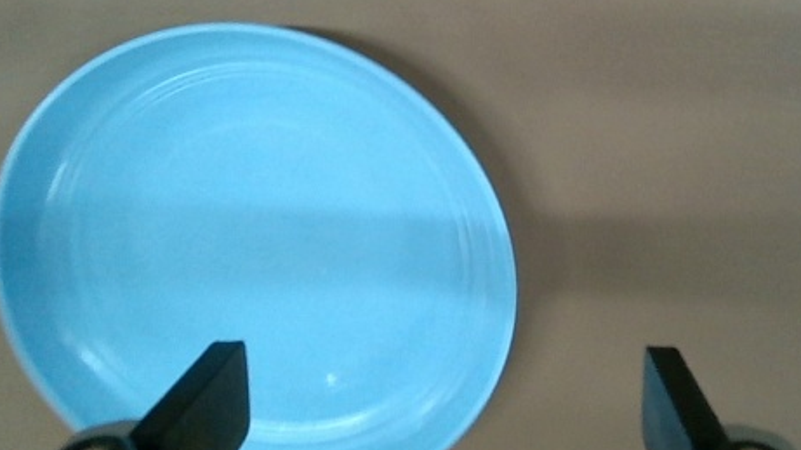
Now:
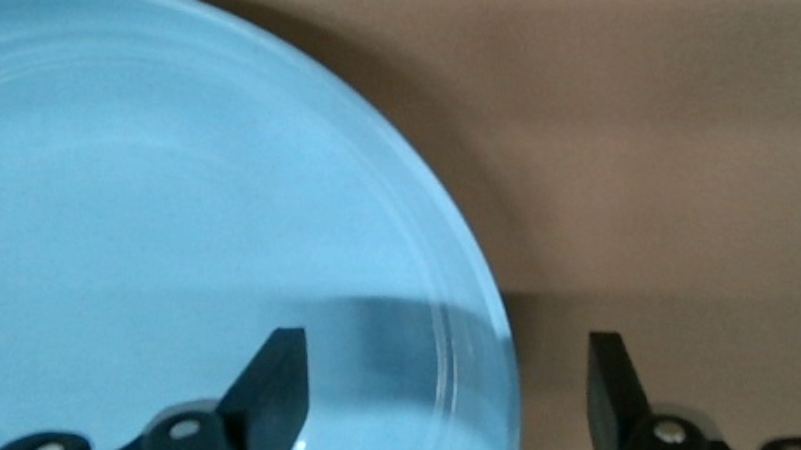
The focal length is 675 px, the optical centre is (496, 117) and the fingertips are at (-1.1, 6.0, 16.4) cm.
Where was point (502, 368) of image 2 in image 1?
[504, 265]
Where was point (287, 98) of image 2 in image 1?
[370, 95]
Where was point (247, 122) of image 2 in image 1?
[342, 112]
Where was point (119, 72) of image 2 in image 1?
[261, 80]
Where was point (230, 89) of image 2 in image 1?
[332, 91]
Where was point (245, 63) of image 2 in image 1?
[345, 74]
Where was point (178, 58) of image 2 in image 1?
[299, 71]
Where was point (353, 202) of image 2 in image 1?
[408, 160]
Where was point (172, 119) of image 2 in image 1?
[294, 109]
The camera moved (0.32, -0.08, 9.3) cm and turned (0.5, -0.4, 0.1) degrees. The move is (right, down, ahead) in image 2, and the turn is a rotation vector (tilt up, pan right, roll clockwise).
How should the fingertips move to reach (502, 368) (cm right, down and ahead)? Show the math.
Match in image 1: (504, 265)
Lens distortion: small
Corrected for the turn = (504, 265) rotated by (-0.5, 0.4, -0.1) degrees = (509, 271)
Disparity in y = 271 - 368 = -97 px
Pixels from centre = 271 - 117 = 154 px
Depth = (focal length · move down - pixels from centre · move ahead) / disparity = (675 · (-0.08) - 154 · 9.3) / (-97) = (-54 - 1432.2) / (-97) = -1486.2 / (-97) = 15.3 cm
Right of the camera = (x - centre x) · depth / focal length = (502 - 496) · 15.3 / 675 = 0.1 cm
Down from the camera = (y - centre y) · depth / focal length = (368 - 117) · 15.3 / 675 = 5.7 cm
From the fingertips = (right, down, depth) - fingertips = (0.1, 5.7, 15.3) - (-1.1, 6.0, 16.4) = (1.2, -0.3, -1.1) cm
Between the fingers? yes
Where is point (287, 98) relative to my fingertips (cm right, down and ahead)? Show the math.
Match in image 1: (370, 95)
Lens distortion: small
Corrected for the turn = (370, 95) rotated by (-0.5, 0.4, -0.1) degrees = (375, 101)
Disparity in x = 375 - 287 = 88 px
Pixels from centre = 375 - 496 = -121 px
Depth = (focal length · move right - pixels from centre · move ahead) / disparity = (675 · 0.32 - (-121) · 9.3) / 88 = (216 - (-1125.3)) / 88 = 1341.3 / 88 = 15.2 cm
Right of the camera = (x - centre x) · depth / focal length = (287 - 496) · 15.2 / 675 = -4.7 cm
Down from the camera = (y - centre y) · depth / focal length = (98 - 117) · 15.2 / 675 = -0.4 cm
From the fingertips = (right, down, depth) - fingertips = (-4.7, -0.4, 15.2) - (-1.1, 6.0, 16.4) = (-3.6, -6.4, -1.2) cm
Between the fingers? no
